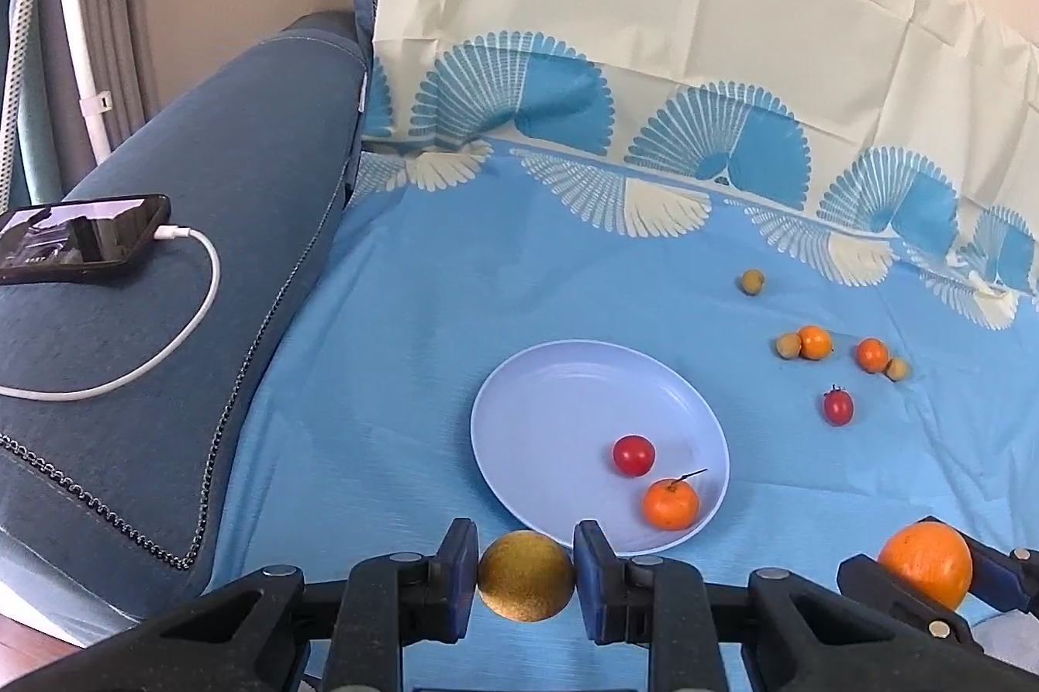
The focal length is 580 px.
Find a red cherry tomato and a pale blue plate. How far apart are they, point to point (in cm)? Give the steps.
Red cherry tomato: pixel (633, 451), depth ≈ 41.6 cm
Pale blue plate: pixel (551, 412), depth ≈ 45.2 cm
Offset in the image plane ≈ 6.4 cm
Depth offset = 45.2 - 41.6 = 3.6 cm
Straight-line distance = √(offset in the image plane² + depth offset²) = √(6.4² + 3.6²) = 7.3 cm
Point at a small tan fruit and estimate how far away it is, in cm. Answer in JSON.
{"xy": [526, 577], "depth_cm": 13.4}
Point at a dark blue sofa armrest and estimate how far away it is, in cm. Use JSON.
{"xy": [90, 507], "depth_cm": 21.8}
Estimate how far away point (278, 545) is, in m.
0.338
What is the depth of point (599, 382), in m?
0.479
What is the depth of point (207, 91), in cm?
45.4
